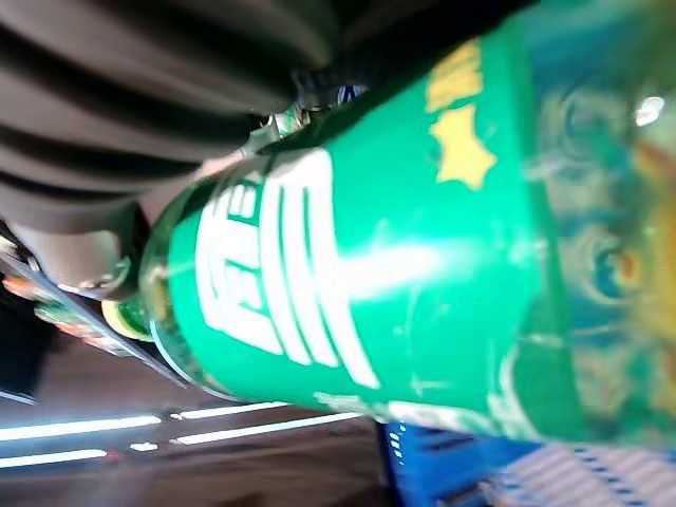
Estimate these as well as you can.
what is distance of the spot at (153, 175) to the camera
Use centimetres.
6.7 cm, roughly.
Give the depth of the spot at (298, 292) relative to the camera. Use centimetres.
Looks like 6.0 cm.
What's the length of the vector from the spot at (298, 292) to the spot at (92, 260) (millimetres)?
They're about 61 mm apart.
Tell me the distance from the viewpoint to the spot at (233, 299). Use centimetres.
6.9 cm, roughly.
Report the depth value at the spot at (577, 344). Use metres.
It's roughly 0.044 m from the lens.
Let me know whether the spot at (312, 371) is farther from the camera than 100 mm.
nope
